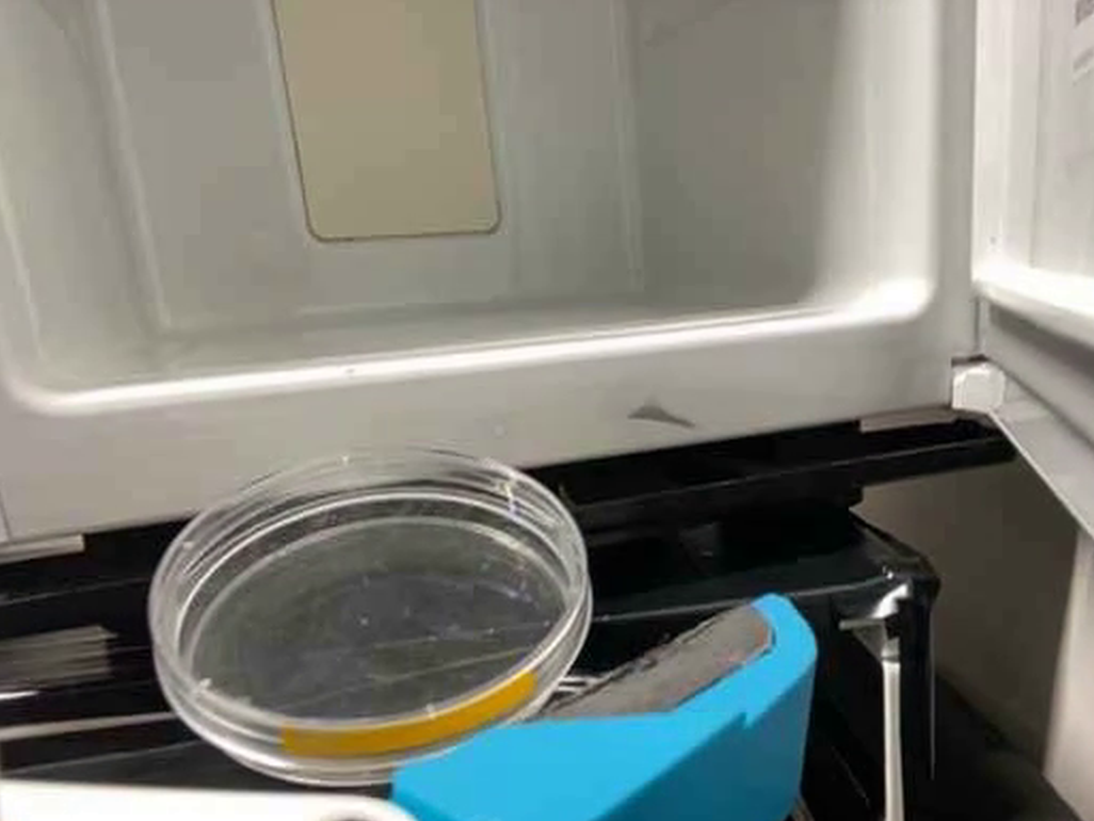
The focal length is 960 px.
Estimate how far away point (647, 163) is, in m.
0.532
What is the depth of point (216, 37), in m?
0.469
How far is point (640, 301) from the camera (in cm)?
53.0
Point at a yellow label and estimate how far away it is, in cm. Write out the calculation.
Pixel: (470, 715)
Edge pixels: (290, 752), (529, 695)
Size in the image = sqrt((529 - 290)^2 + (752 - 695)^2) = 246 px
Physical size ≈ 4.5 cm
Distance from the camera = focal length * physical size / size in the image = 960 * 4.5 / 246 = 17.6 cm
